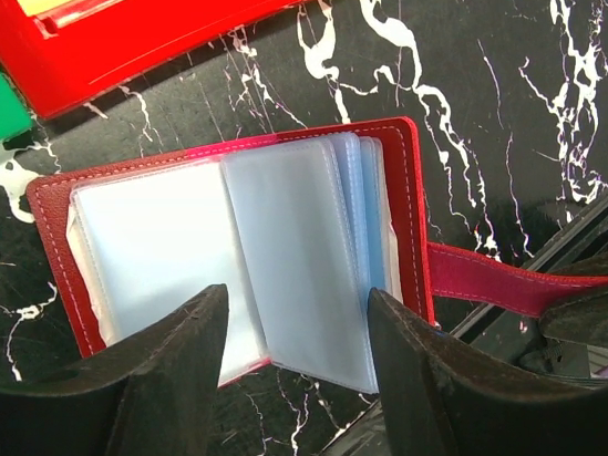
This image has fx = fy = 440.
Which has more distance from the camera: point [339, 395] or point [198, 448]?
point [339, 395]

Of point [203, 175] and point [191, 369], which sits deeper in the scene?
point [203, 175]

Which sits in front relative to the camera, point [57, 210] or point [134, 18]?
point [134, 18]

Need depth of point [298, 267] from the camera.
15.7 centimeters

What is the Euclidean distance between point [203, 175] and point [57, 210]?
5.2 centimeters

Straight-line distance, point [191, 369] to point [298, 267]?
6.4 centimeters

